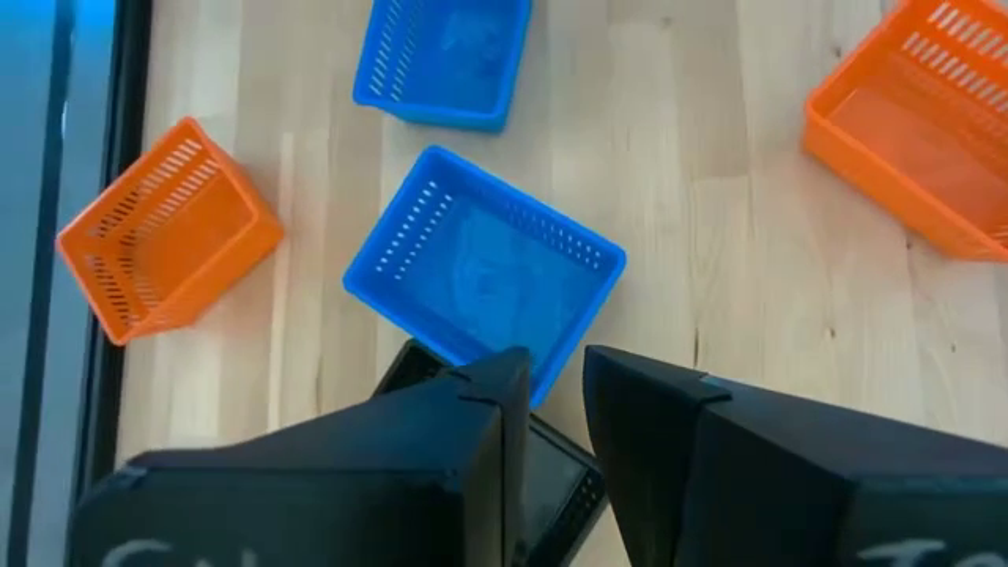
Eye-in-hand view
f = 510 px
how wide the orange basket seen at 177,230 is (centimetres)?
16.0 cm
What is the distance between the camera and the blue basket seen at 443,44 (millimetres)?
421 mm
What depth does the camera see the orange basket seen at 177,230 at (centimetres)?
45.0 cm
